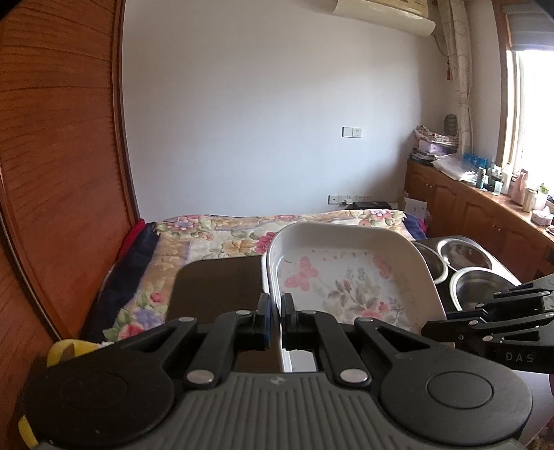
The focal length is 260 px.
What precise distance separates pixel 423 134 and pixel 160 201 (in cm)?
229.8

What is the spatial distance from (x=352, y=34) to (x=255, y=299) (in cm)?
212.2

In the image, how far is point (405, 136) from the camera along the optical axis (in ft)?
6.467

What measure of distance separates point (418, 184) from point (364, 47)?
1234mm

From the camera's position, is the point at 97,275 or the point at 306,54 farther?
the point at 306,54

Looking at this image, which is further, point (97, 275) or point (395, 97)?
point (395, 97)

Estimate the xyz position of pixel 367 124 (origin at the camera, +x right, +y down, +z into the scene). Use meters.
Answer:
(0.737, -0.837, 1.918)

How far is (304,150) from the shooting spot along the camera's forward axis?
198.5 centimetres

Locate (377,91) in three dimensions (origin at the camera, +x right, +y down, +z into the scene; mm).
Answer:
(814, -1103, 1797)

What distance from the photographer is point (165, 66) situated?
156.8 cm

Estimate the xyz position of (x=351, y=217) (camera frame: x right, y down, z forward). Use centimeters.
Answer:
(41.4, -4.6, 140.1)

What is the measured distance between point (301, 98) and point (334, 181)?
0.745 meters

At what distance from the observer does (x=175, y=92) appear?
1676 mm

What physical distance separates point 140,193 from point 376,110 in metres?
2.090

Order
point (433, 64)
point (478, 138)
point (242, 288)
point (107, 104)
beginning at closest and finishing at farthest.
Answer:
point (242, 288)
point (107, 104)
point (478, 138)
point (433, 64)

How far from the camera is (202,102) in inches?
68.44

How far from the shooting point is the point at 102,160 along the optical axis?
808 mm

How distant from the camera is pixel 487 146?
142.7cm

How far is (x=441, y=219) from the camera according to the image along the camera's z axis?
1.680 m

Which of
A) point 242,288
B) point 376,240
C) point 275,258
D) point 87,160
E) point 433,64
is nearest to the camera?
point 275,258

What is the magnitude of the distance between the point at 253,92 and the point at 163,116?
2.345 ft

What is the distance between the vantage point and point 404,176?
2.135 m

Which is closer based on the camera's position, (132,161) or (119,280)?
(119,280)
